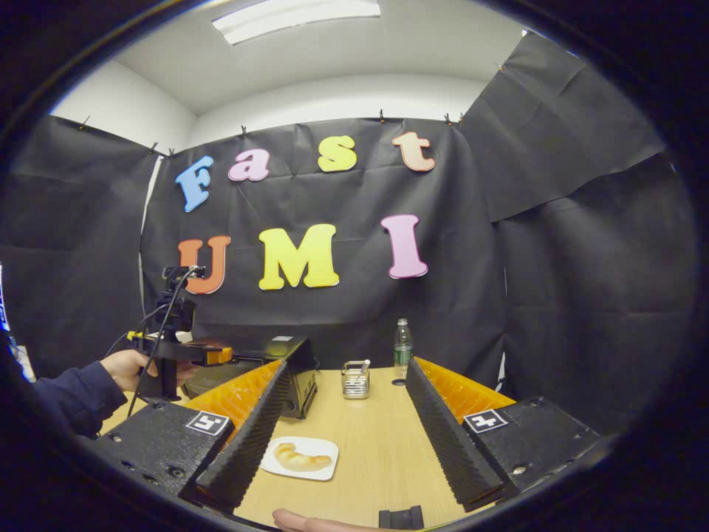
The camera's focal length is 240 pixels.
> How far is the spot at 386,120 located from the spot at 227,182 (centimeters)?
101.2 cm
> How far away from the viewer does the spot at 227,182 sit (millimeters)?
1093 mm
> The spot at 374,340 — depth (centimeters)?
90.7 cm
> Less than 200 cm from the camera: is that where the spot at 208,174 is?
Yes
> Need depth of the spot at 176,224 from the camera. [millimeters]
1051 mm
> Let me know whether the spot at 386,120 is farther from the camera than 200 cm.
No
